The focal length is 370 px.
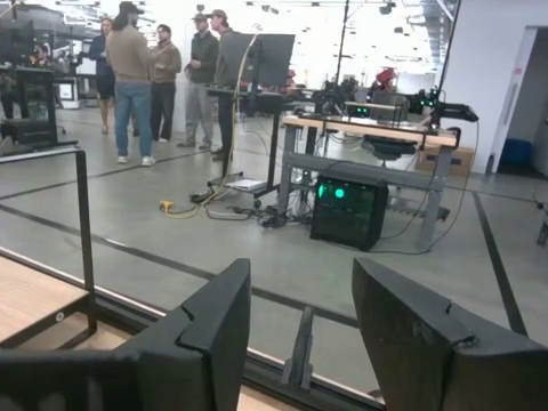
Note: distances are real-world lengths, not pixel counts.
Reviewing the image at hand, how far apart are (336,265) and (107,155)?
3.175 m

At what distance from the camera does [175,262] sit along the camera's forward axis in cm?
218.6

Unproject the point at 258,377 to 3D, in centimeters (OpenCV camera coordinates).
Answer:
(-1.3, 14.3, 30.8)

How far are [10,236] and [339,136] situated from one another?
96.56 inches

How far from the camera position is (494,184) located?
191.74 inches

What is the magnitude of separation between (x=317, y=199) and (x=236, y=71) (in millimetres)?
1283

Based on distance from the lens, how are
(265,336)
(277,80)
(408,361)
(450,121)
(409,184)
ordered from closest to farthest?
(408,361), (265,336), (409,184), (277,80), (450,121)

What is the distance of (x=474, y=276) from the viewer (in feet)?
7.773

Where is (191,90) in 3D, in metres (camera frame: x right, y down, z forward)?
(-0.942, -1.303, 4.191)

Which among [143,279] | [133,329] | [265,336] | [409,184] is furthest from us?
[409,184]

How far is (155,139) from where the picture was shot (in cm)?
454.6

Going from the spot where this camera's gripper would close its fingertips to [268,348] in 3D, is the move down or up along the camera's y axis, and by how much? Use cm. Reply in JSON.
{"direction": "down", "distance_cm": 58.7}

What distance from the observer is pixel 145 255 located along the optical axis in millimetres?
2227

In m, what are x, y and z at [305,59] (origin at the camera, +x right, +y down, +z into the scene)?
(0.343, -1.601, 4.088)

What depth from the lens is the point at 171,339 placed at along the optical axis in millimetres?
61

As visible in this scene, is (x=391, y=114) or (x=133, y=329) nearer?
(x=133, y=329)

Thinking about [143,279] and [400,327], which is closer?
[400,327]

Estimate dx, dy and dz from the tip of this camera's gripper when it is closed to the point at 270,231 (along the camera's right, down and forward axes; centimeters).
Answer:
(-3.9, 17.1, 265.3)

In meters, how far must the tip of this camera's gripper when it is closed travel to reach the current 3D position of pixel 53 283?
0.322

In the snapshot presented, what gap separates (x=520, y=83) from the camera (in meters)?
5.157

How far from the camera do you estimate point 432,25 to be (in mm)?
4127

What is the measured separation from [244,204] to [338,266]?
3.895 feet

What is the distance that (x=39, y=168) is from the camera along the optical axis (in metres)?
3.639

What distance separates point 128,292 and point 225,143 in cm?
194.1

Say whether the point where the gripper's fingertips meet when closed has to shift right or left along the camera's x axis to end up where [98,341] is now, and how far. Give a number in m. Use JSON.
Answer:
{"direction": "left", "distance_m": 0.162}

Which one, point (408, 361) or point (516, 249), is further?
point (516, 249)

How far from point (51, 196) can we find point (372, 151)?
8.506ft
